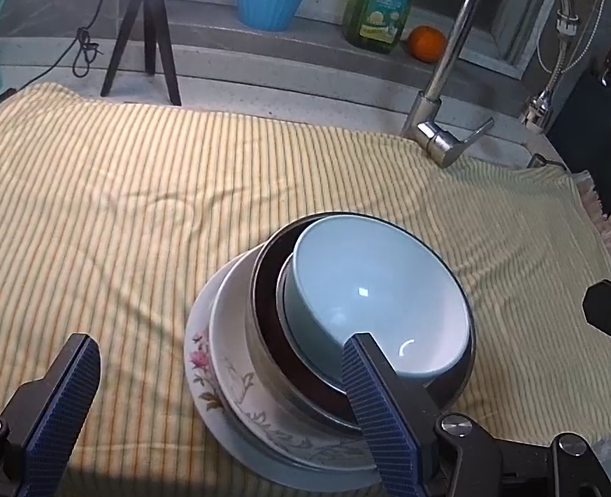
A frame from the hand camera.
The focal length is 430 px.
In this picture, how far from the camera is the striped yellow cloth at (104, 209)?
roughly 0.359 metres
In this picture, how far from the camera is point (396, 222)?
roughly 0.455 metres
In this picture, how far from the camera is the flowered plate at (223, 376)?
roughly 0.244 metres
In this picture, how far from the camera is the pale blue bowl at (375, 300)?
roughly 0.241 metres
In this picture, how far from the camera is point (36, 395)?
roughly 0.077 metres
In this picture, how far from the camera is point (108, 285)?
roughly 0.312 metres
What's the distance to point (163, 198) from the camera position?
roughly 0.387 metres
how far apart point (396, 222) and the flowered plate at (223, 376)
roughly 0.276 metres
